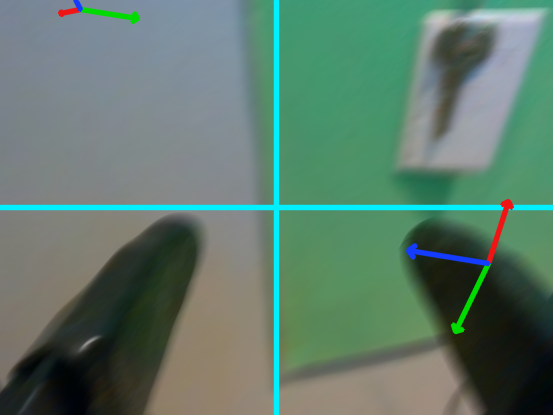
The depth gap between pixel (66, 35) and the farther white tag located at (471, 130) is 0.052 m.
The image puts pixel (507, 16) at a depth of 0.156 m.
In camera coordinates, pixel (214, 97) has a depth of 0.161 m.
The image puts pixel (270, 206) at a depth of 0.198 m.
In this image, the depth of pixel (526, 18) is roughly 0.156 m.
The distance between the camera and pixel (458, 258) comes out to 0.077 m.
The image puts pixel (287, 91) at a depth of 0.165 m.
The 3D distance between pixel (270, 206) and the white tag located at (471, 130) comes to 0.116 m.
